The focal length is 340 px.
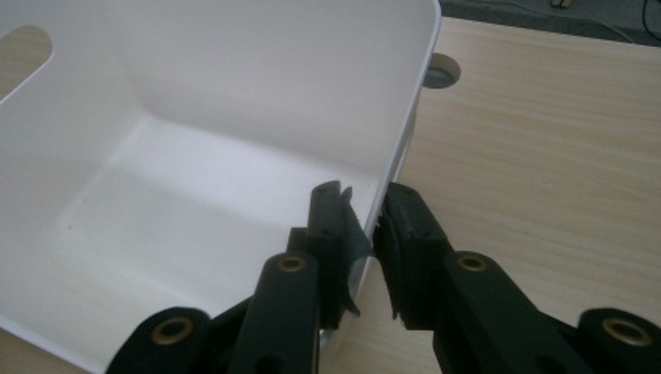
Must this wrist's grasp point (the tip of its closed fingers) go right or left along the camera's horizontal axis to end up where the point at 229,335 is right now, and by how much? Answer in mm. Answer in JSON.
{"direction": "left", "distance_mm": 28}

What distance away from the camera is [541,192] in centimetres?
24.8

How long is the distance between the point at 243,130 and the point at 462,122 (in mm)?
183

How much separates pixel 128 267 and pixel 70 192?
81 mm

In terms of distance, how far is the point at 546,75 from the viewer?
0.30 meters

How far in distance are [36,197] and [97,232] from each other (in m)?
0.05

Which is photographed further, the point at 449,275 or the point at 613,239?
the point at 613,239

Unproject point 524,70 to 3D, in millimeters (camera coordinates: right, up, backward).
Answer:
(177, 106, -303)

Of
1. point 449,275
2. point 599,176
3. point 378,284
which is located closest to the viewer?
point 449,275

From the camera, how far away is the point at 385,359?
0.21m

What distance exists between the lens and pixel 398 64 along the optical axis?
19.7 centimetres

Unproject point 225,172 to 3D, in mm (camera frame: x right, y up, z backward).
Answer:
(-85, 13, -276)

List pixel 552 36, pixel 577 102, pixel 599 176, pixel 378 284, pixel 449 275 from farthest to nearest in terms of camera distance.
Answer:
pixel 552 36
pixel 577 102
pixel 599 176
pixel 378 284
pixel 449 275

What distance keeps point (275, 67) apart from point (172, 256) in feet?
0.51

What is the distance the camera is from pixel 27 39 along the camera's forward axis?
39.5 centimetres

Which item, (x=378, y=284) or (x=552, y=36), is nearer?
(x=378, y=284)

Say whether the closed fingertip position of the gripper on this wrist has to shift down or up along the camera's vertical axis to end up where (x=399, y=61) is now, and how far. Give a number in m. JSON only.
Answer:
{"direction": "up", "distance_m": 0.082}

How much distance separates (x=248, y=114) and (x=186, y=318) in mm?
228

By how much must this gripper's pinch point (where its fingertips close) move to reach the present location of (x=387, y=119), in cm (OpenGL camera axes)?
(3.0, 5.4, -11.5)

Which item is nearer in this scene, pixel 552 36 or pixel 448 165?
pixel 448 165

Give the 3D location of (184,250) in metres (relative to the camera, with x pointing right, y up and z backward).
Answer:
(-0.106, -0.046, -0.247)

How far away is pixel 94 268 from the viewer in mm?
242

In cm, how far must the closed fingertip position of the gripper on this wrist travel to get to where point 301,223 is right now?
14.2

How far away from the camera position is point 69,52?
236 mm

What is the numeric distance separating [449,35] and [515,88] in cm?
8.8

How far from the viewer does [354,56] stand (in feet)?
0.69

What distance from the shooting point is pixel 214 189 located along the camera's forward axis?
0.882ft
